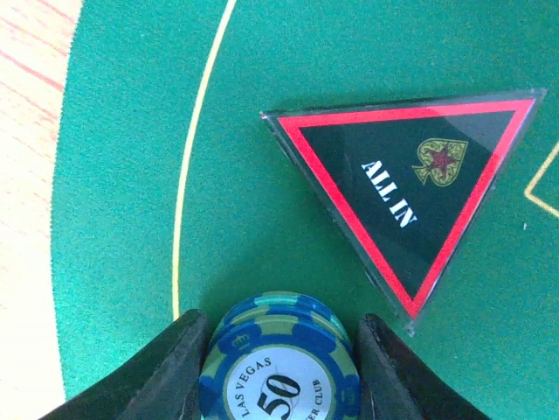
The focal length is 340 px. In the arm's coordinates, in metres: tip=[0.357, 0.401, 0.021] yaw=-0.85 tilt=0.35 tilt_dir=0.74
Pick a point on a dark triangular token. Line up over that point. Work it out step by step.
Dark triangular token: at (403, 172)
Spot straight below the gripper: (283, 330)
Gap right in the image: about 0.029 m
Gap up in the image: about 0.044 m
Image right, in the arm's axes = (cos(yaw), sin(yaw)) = (cos(-0.85), sin(-0.85)) = (0.660, -0.751)
Image up, in the arm's axes = (-sin(yaw), cos(yaw)) = (0.751, 0.660)
Move = gap right * image right + gap up * image up = 0.029 * (0.660, -0.751) + 0.044 * (0.751, 0.660) = (0.052, 0.007) m
New position = tip + move = (0.357, 0.401) + (0.052, 0.007) = (0.409, 0.408) m
Distance to move = sqrt(0.052^2 + 0.007^2) = 0.052 m
Lined up before moving (within 0.02 m)? 0.052 >= 0.02, so no
